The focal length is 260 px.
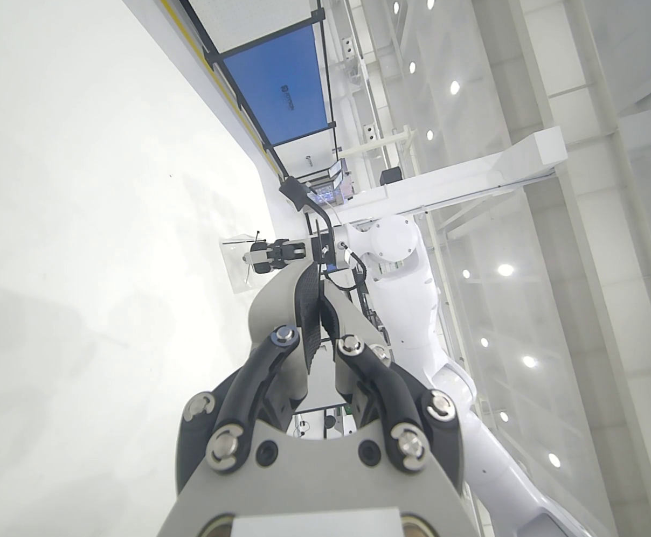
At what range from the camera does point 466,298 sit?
476.3 centimetres

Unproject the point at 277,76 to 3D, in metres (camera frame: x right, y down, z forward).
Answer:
(-0.475, -1.894, 2.475)

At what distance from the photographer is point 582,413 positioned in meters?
2.98

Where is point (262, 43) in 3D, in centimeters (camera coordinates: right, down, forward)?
(-55.2, -194.2, 217.3)

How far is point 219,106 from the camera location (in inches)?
86.40

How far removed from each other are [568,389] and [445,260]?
2.81 m

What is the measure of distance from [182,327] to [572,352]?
14.860ft

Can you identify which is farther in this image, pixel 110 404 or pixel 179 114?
pixel 179 114

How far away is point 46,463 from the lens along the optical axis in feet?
0.40

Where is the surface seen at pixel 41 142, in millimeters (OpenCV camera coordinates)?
(-207, -92, 172)

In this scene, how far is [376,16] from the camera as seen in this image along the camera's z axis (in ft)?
16.15

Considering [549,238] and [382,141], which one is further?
[382,141]

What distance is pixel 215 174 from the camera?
447 millimetres

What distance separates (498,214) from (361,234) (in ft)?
14.93

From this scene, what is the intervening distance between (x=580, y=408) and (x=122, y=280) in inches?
189.39

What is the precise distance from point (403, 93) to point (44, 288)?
6.36 m

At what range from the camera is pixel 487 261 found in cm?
421.1

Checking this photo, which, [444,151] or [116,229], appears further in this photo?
[444,151]

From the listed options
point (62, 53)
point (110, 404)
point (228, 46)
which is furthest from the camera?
point (228, 46)

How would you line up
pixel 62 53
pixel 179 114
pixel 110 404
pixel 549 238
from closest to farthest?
pixel 110 404
pixel 62 53
pixel 179 114
pixel 549 238

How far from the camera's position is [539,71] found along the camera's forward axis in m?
2.95

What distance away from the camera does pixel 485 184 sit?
3730mm

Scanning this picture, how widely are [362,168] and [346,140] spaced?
2.134 feet
